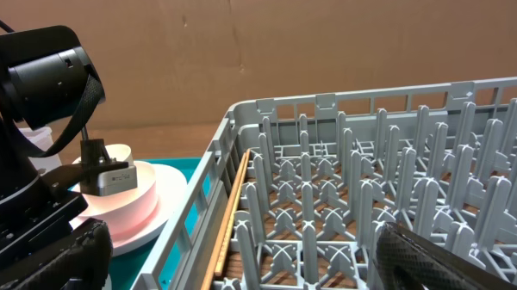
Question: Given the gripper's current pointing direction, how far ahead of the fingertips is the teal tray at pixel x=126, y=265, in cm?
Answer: Roughly 15.3 centimeters.

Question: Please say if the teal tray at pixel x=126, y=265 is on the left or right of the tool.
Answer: The teal tray at pixel x=126, y=265? left.

